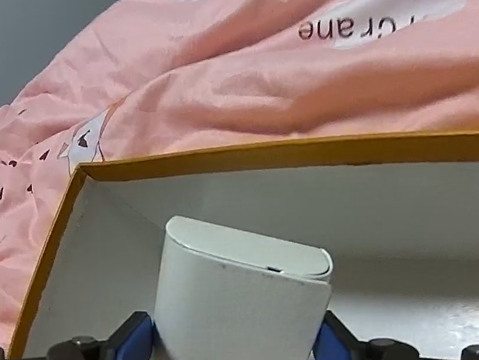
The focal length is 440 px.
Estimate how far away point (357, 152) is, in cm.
14.5
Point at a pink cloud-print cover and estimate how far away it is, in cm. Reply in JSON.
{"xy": [359, 56], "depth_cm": 26.9}
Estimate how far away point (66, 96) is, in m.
0.454
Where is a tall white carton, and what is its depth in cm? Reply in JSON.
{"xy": [242, 303], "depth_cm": 10.9}
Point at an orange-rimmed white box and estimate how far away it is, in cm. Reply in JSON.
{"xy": [359, 150], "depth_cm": 14.4}
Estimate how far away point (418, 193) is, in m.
0.156
